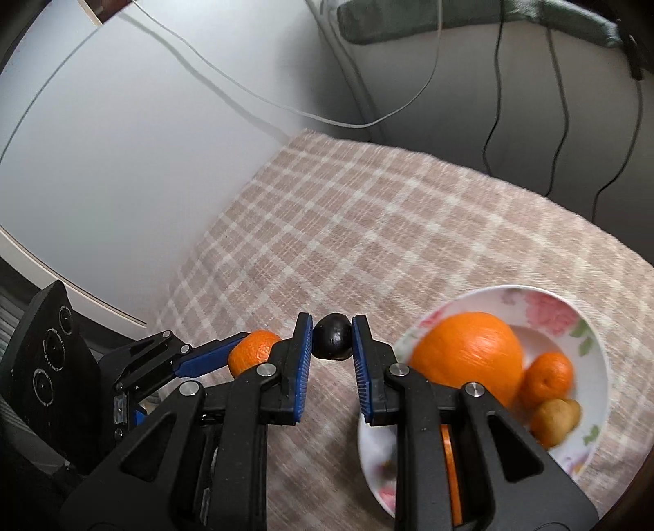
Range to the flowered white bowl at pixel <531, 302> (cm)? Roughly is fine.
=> 13 centimetres
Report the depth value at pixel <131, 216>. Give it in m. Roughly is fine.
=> 0.29 metres
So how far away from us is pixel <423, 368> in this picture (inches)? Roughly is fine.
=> 4 inches
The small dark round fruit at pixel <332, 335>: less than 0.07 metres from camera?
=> no
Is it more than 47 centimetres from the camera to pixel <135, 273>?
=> no
